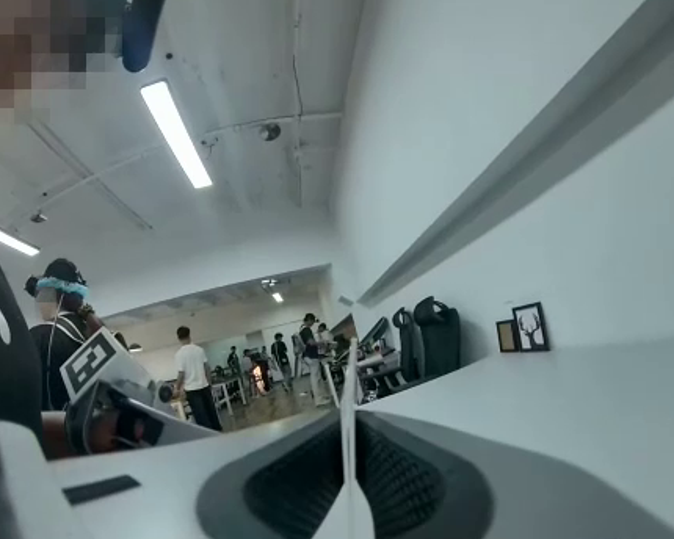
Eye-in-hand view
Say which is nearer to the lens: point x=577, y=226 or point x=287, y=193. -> It's point x=577, y=226.
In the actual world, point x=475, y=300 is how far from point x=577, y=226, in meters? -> That's roughly 0.67 m.
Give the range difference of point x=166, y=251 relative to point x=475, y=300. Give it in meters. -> Around 2.10 m, I think.
